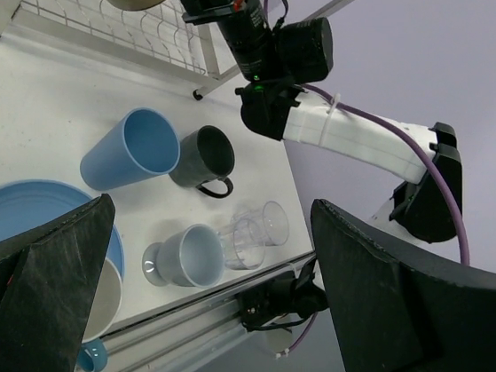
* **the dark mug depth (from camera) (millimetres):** 591
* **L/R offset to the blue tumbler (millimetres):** left: 116
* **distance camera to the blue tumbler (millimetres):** 490
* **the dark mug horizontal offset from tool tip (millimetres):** left: 28
